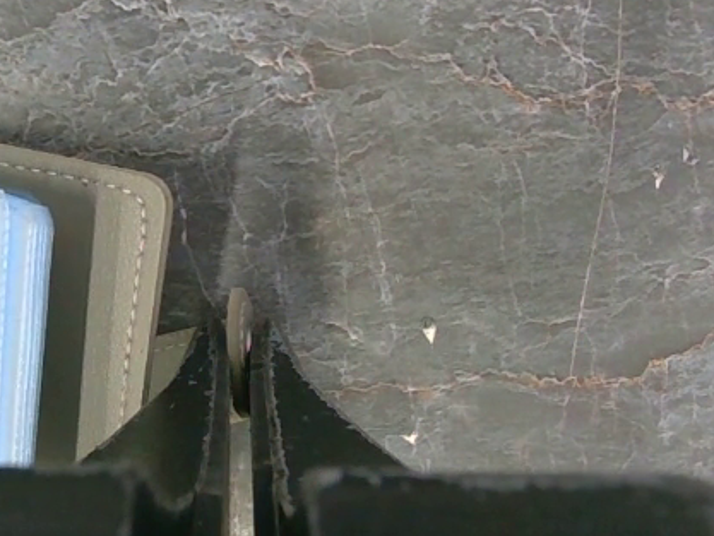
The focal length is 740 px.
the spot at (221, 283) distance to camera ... 0.150 m
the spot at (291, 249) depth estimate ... 0.152 m
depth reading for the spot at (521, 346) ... 0.166 m
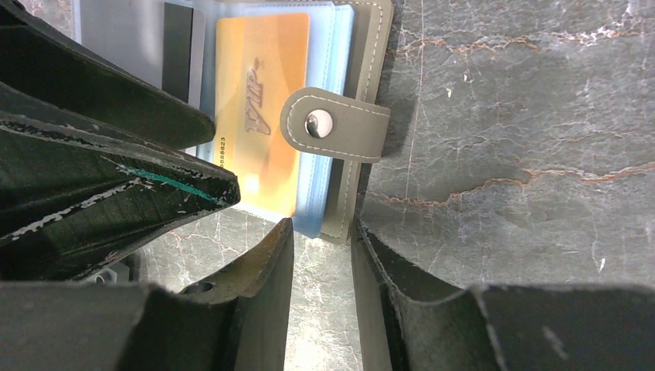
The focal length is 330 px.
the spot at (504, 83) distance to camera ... 0.121 m
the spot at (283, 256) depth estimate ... 0.107 m
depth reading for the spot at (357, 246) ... 0.123 m
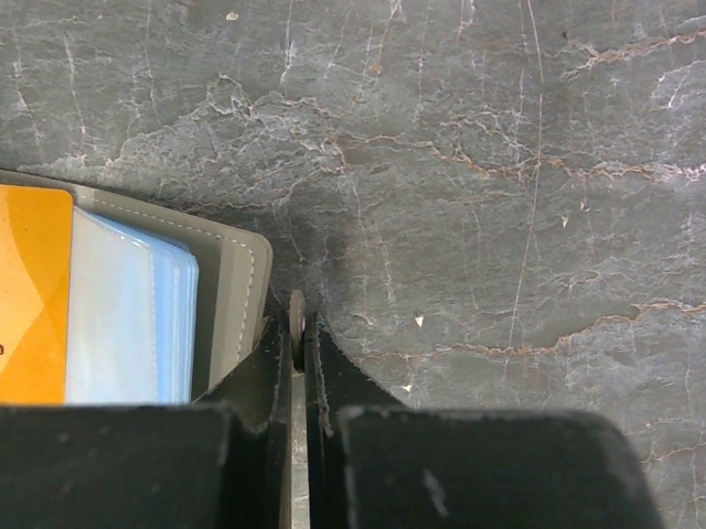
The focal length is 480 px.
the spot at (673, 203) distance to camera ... 0.168 m
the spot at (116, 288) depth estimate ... 0.122 m
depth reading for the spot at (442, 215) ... 0.155 m
